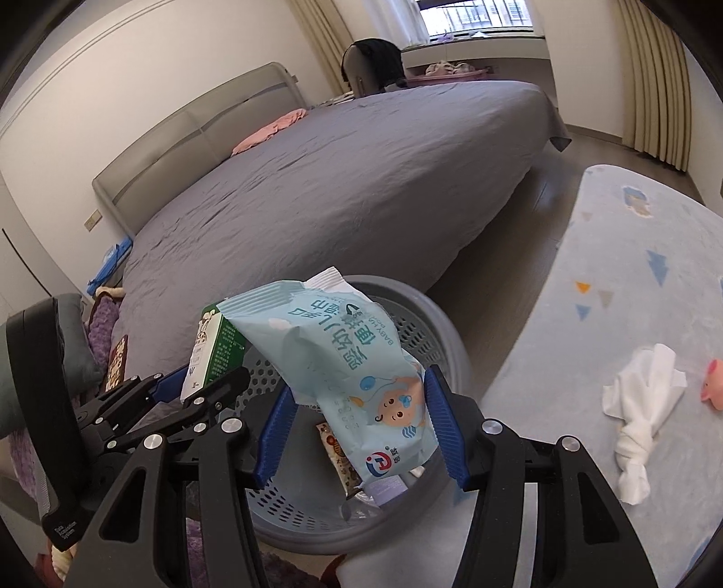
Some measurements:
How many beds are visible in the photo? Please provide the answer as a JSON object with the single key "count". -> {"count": 1}
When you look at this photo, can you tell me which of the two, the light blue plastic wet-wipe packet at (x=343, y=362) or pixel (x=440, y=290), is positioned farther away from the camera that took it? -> pixel (x=440, y=290)
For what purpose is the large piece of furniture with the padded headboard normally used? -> It is normally used for sleeping or resting.
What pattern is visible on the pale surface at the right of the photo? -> Scattered small coloured triangles
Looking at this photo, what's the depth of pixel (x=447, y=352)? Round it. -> 19 cm
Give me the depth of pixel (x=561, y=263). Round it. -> 23 cm
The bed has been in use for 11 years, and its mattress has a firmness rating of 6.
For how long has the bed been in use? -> 11 years
